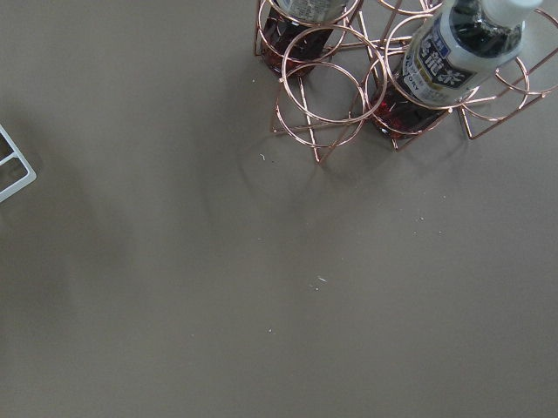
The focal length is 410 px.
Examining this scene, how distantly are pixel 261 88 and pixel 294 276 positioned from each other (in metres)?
0.205

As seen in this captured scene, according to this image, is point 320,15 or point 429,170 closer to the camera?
point 320,15

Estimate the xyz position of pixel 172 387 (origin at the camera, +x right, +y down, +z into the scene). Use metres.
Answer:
(-0.101, 0.166, 0.381)

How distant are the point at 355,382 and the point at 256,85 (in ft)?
1.064

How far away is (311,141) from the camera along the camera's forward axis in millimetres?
437

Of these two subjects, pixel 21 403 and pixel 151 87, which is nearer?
pixel 21 403

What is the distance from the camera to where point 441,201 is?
0.441 m

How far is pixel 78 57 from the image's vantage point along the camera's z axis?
1.396 feet

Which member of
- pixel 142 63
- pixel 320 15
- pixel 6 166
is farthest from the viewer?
pixel 142 63

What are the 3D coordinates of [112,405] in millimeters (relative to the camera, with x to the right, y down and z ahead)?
(-154, 179, 373)

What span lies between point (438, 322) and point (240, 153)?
0.271m

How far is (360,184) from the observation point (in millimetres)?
435

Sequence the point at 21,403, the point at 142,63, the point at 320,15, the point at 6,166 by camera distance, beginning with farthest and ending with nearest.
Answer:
the point at 142,63, the point at 6,166, the point at 21,403, the point at 320,15

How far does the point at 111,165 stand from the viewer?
0.410m

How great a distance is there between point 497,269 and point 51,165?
47.4 centimetres

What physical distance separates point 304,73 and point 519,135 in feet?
0.844

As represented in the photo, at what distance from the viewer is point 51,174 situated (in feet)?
1.321

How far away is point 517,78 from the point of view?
47.5cm

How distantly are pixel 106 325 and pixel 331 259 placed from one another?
228mm

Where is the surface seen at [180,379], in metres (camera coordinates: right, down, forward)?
(-0.093, 0.159, 0.383)

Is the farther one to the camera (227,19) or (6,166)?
(227,19)

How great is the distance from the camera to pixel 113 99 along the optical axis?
42.2cm

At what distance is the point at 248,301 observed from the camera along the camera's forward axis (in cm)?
40.2
